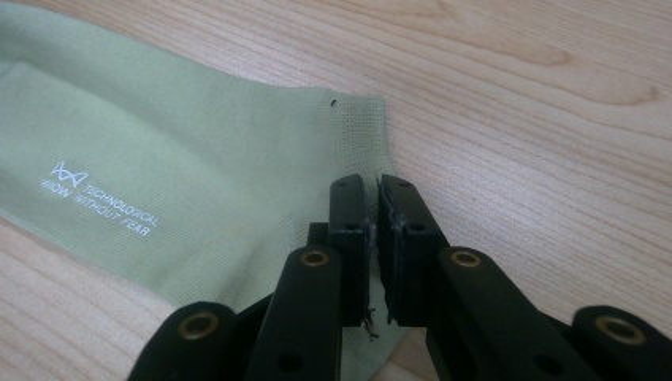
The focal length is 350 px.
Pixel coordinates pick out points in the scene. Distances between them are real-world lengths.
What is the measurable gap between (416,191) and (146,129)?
7.7 cm

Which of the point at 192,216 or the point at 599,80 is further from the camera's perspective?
the point at 599,80

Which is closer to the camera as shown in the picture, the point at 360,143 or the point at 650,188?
the point at 360,143

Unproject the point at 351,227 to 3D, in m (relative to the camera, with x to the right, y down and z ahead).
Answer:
(0.003, 0.008, 0.075)

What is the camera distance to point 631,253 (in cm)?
11.4

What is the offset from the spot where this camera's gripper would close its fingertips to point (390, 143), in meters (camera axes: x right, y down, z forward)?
(0.009, -0.022, 0.001)

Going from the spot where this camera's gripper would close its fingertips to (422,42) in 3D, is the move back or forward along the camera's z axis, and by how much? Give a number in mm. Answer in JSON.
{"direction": "forward", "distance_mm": 19}

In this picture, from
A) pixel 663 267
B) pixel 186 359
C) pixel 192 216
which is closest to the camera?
pixel 186 359

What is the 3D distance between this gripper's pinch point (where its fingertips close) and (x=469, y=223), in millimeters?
37

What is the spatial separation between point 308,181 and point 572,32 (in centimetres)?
12.2

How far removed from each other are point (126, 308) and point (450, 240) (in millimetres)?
106

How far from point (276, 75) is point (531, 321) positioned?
10.9cm

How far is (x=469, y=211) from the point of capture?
0.116m

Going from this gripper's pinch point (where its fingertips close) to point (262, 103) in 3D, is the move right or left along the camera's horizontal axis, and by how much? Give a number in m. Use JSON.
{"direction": "left", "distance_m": 0.030}

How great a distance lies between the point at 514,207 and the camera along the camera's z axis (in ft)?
0.384

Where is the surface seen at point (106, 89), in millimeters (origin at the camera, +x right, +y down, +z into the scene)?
(-67, -30, 101)

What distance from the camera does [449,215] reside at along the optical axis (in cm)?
11.6

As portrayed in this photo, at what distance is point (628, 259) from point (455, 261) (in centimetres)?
8.5

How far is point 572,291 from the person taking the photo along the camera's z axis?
4.38 inches

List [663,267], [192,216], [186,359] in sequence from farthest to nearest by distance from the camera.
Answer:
[663,267] → [192,216] → [186,359]

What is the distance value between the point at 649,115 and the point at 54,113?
7.80 inches

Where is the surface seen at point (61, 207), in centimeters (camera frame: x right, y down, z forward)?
(-7.5, 0.5, 9.3)

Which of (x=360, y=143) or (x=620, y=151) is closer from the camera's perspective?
(x=360, y=143)

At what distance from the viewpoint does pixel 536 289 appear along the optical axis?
111 millimetres

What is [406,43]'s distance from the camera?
0.131 m

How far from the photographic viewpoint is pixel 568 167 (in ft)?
0.395

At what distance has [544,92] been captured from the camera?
0.127m
